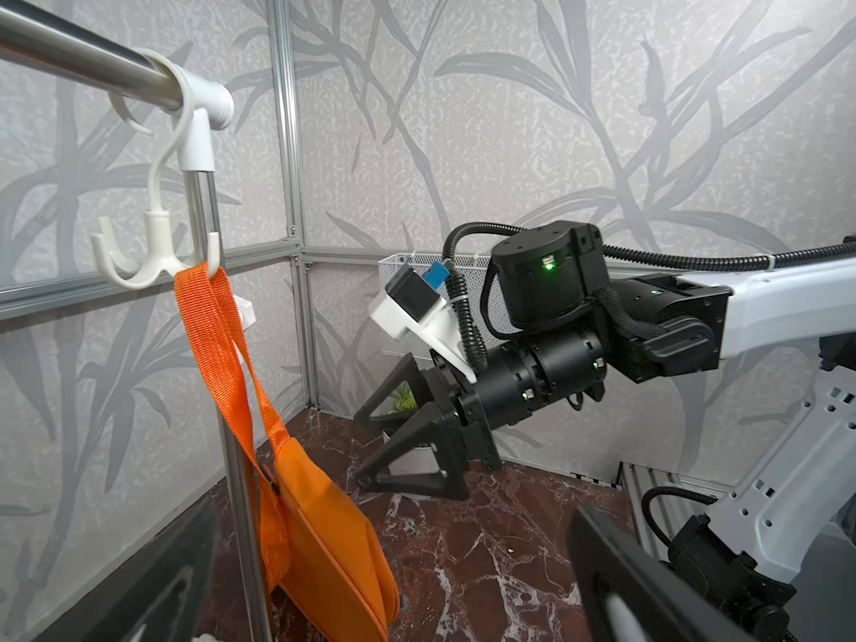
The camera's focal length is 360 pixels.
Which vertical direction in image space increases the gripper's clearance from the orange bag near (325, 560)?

up

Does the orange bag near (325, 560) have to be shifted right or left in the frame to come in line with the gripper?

right

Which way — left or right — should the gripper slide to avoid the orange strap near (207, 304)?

right

